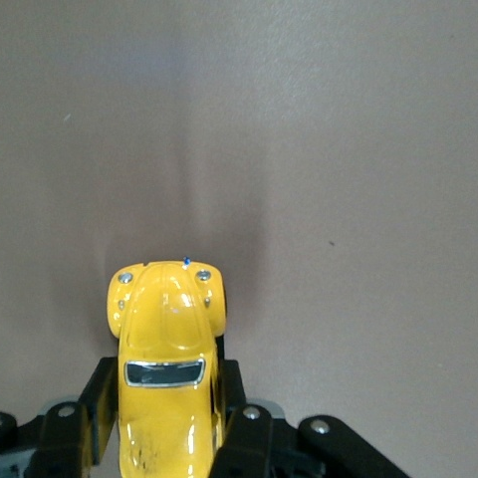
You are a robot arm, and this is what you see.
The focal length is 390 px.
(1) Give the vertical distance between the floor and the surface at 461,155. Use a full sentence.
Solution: The surface at 461,155 is 0.000 m above the floor.
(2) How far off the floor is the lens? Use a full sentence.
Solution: The lens's height over the floor is 0.167 m.
